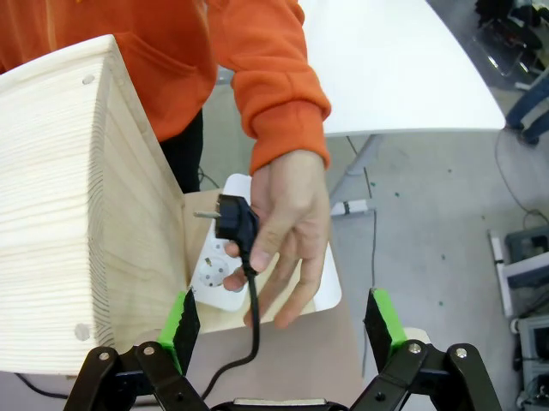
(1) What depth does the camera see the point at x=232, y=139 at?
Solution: ~1.58m
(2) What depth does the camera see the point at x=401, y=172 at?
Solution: ~1.61m
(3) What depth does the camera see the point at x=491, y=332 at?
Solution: ~1.34m
